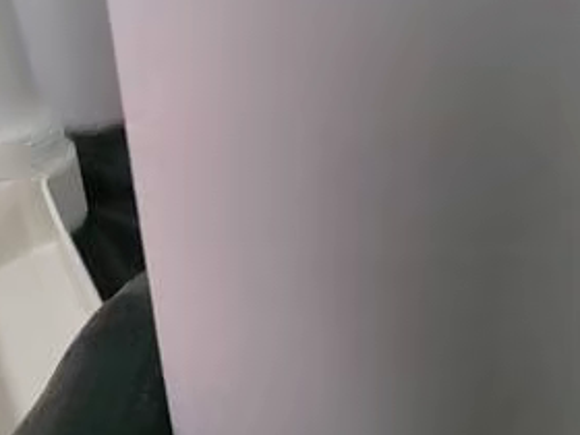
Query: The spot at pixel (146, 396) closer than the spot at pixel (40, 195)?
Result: yes
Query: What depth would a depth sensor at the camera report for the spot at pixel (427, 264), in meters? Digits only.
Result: 0.051
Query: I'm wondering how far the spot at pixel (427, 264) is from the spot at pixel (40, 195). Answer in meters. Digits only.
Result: 0.357
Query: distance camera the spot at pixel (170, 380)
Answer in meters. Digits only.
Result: 0.062
